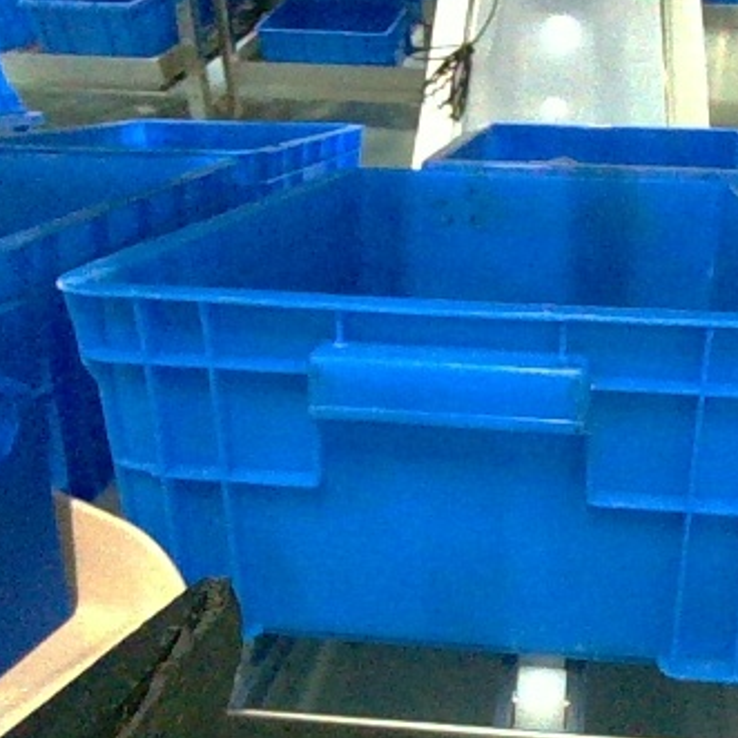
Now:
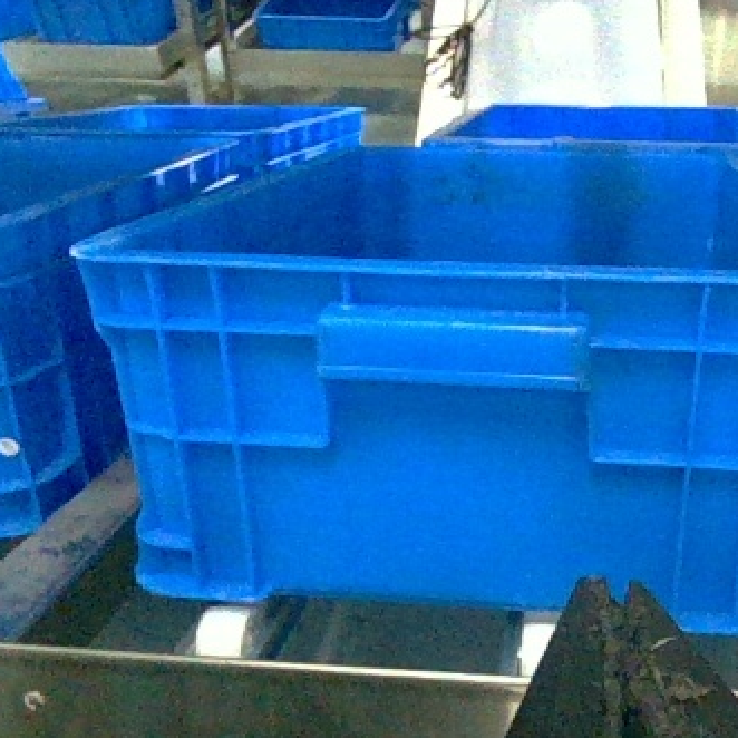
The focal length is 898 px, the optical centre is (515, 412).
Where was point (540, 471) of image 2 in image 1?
[537, 514]
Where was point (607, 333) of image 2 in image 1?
[607, 375]
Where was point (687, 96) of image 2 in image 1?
[690, 118]
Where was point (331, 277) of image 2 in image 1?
[324, 314]
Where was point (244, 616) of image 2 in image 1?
hidden
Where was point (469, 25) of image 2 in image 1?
[469, 46]
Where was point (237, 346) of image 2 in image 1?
[227, 383]
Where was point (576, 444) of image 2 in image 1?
[574, 488]
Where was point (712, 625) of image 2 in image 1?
[712, 673]
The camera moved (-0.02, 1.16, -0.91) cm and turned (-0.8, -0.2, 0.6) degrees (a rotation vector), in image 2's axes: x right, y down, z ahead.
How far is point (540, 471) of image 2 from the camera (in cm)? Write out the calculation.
Same point in image 1: (537, 514)
Lens distortion: small
Corrected for the turn = (537, 514) rotated by (0.8, 0.2, -0.6) degrees = (541, 501)
Disparity in y = 501 - 471 = 30 px
Pixels from centre = 501 - 412 = 89 px
Depth = (focal length * move down - pixels from centre * move ahead) / disparity = (898 * 1.16 - 89 * (-0.91)) / 30 = (1041.68 - (-80.99)) / 30 = 1122.67 / 30 = 37.4 cm
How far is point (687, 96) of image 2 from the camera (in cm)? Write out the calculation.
Same point in image 1: (690, 118)
Lens distortion: small
Corrected for the turn = (690, 118) rotated by (0.8, 0.2, -0.6) degrees = (691, 102)
Disparity in y = 102 - 96 = 6 px, too small to triangulate
Estimated depth ~ 150.9 cm
